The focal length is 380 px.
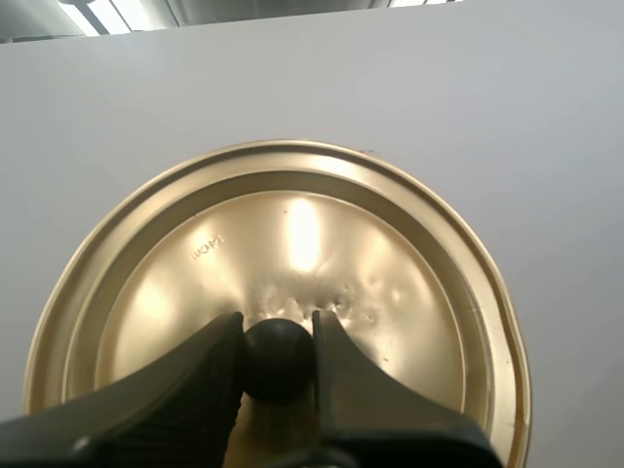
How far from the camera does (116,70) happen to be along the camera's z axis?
416 mm

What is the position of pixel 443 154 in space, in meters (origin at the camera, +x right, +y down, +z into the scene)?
(0.139, -0.088, 0.423)

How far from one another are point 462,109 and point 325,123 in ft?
0.525

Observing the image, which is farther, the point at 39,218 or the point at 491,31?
the point at 491,31

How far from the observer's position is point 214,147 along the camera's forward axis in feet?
1.350

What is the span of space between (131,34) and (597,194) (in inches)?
22.05

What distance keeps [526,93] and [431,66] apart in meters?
0.116

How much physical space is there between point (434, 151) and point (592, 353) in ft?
0.941

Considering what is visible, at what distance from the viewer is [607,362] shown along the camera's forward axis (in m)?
0.421

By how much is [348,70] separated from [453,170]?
0.540 ft

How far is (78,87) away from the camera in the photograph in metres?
0.410

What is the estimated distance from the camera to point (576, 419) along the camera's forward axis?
0.419 metres

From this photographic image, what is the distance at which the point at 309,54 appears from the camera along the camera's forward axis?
0.432m

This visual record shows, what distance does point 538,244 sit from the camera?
41.7 cm

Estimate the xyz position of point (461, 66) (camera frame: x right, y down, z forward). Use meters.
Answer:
(0.168, -0.196, 0.442)

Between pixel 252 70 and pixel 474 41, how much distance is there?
266mm

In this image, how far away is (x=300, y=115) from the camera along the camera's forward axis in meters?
0.421

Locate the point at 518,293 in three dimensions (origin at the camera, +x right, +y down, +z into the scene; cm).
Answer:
(21.7, 6.6, 41.0)

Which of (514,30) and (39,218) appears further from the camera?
(514,30)

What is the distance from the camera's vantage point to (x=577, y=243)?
0.421 metres
